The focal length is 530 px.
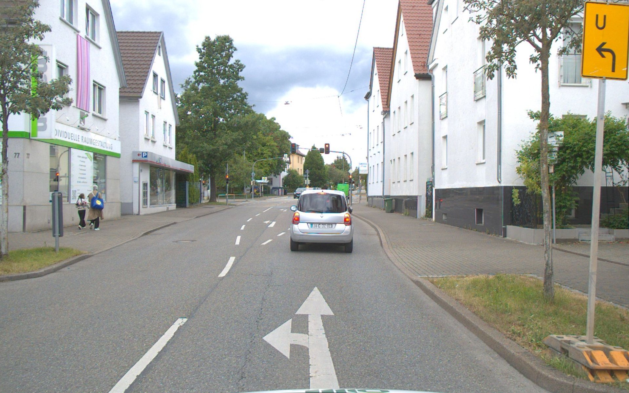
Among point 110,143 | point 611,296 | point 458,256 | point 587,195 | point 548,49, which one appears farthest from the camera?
point 110,143

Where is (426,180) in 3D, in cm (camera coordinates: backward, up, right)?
(-2818, 65, 568)

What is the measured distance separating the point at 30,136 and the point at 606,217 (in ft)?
61.4

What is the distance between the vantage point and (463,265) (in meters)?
11.1

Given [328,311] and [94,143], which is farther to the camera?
[94,143]

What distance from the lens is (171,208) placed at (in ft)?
126

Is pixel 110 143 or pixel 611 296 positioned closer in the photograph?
pixel 611 296

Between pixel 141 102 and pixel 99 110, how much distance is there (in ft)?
21.5

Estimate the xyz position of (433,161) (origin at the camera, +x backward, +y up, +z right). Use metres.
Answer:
(-25.05, 1.43, 5.39)

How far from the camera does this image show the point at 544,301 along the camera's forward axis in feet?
21.8

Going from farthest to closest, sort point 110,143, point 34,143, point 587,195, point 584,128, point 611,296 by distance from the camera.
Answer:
point 110,143 > point 34,143 > point 587,195 > point 584,128 > point 611,296

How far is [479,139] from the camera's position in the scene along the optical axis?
19.2 m

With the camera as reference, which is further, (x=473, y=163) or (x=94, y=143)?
(x=94, y=143)

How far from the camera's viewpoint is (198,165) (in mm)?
53649

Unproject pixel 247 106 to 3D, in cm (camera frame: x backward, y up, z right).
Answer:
(-6347, 993, -863)

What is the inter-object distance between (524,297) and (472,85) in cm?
1409

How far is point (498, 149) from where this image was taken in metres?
17.2

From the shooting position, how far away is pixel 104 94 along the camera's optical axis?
2553 cm

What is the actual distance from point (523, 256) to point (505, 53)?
601 cm

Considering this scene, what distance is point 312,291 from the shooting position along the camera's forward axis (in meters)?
8.18

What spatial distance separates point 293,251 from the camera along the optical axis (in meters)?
13.5

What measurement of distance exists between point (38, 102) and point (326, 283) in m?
7.14

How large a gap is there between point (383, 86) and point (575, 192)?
1090 inches
